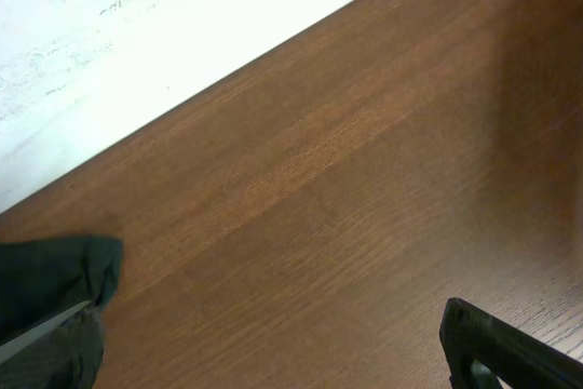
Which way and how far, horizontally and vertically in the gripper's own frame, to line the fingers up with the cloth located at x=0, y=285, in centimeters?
left: 25, down: 14
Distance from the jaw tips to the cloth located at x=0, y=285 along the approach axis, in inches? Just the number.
7
